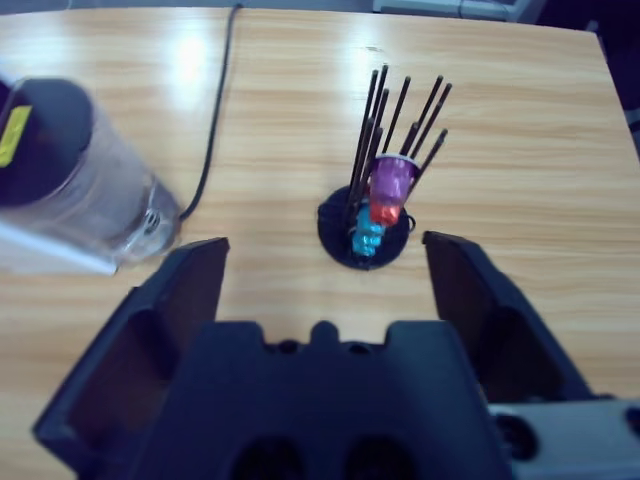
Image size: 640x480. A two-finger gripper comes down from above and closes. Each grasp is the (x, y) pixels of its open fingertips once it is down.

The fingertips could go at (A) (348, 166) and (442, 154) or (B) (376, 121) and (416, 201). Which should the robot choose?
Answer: A

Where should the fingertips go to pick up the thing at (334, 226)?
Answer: [[341, 139], [440, 175]]

